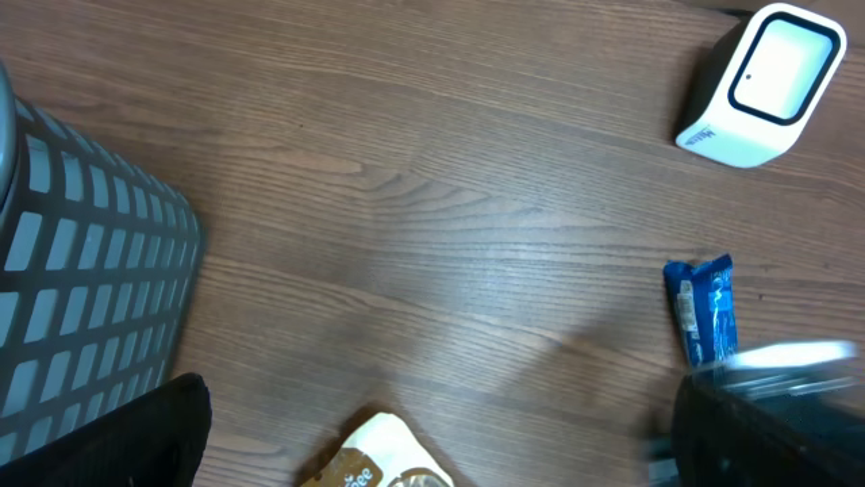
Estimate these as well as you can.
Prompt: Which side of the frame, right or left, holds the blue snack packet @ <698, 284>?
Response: right

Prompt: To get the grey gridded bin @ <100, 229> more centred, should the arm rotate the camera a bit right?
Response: no

